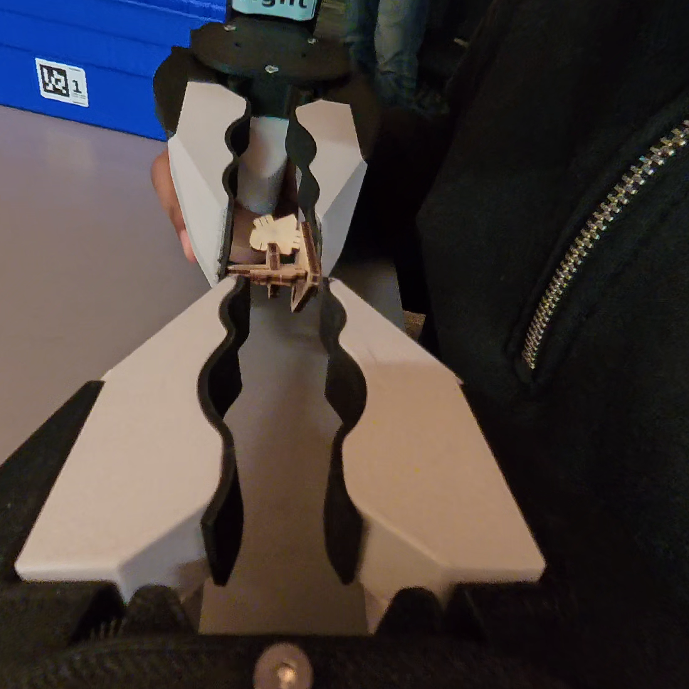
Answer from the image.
The 3D distance between point x=341, y=49 and point x=562, y=143 comes to 0.125 m.
Looking at point x=562, y=143 and point x=341, y=49, what sits nearer the lens is point x=562, y=143.
The distance from the camera to point x=468, y=236 is 0.209 m.
